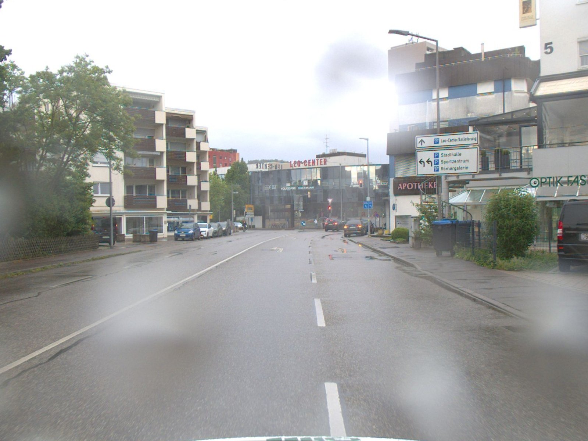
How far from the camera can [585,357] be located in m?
6.78

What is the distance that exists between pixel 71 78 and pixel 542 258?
21207mm

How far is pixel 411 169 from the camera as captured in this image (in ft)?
77.9

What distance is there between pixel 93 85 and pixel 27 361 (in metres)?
23.3

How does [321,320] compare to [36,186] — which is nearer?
[321,320]

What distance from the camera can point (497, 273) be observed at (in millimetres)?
16145

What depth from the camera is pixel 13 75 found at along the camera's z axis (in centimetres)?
2649

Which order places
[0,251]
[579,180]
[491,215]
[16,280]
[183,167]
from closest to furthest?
[16,280] < [491,215] < [0,251] < [579,180] < [183,167]

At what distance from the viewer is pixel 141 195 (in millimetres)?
58662

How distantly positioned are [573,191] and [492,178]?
355cm

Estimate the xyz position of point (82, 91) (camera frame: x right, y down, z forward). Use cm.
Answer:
(-950, -551, 2637)

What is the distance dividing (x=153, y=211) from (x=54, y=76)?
3326 centimetres

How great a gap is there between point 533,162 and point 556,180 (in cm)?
152

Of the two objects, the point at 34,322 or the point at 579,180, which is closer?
the point at 34,322

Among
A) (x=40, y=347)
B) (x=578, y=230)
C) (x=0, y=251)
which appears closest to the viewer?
(x=40, y=347)

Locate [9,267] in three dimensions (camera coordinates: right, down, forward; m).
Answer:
(-10.72, 1.67, 22.12)

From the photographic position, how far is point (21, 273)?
19798 mm

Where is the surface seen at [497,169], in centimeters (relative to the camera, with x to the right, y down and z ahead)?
(947, -227, 2784)

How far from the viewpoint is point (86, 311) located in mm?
10294

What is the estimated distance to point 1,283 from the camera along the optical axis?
16.9m

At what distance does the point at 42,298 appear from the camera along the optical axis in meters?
12.2

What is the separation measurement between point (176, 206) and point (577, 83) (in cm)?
5168

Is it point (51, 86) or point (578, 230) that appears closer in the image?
point (578, 230)
